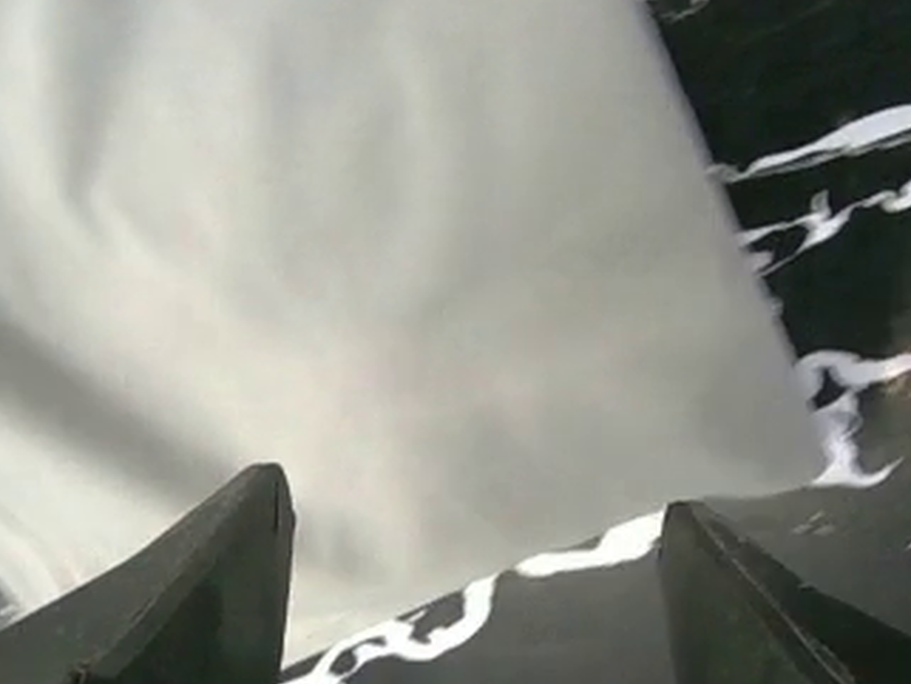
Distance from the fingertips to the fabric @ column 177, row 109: 8 centimeters.
